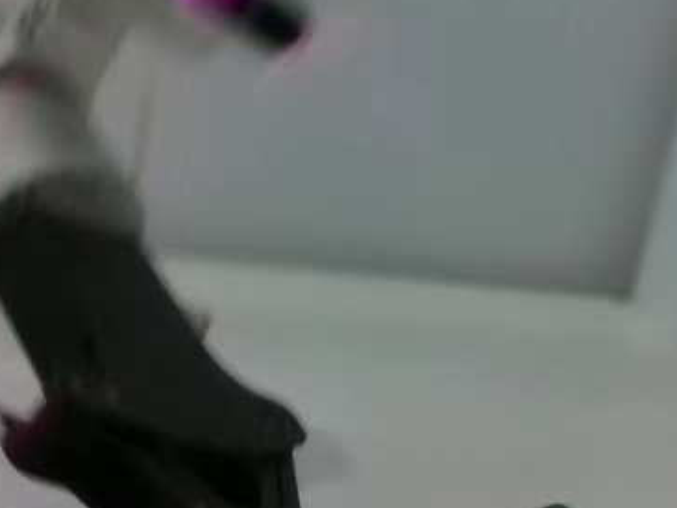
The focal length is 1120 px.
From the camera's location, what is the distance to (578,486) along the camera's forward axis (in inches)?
21.65

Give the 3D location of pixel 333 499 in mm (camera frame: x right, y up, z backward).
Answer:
(-2, -107, -495)

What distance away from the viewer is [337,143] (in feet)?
2.60

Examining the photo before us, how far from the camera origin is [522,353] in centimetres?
71.6

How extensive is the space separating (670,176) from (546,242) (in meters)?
0.11

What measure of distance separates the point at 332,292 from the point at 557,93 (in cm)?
23.6

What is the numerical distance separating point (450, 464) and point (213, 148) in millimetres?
316

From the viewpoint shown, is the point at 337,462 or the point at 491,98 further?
the point at 491,98

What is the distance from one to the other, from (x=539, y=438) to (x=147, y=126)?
33.1 cm

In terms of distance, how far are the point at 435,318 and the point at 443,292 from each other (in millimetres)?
64

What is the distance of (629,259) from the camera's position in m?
0.91

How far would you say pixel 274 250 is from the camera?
81.6 cm

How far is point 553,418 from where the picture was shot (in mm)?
625

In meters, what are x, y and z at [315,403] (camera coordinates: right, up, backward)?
(-0.012, -0.078, -0.585)

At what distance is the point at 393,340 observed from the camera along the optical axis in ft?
2.26

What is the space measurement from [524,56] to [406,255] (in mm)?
172

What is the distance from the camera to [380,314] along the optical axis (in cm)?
73.2

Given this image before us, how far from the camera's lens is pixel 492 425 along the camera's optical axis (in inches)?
23.68

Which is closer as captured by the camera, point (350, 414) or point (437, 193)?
point (350, 414)

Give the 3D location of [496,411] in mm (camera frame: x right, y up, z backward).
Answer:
(88, -88, -621)
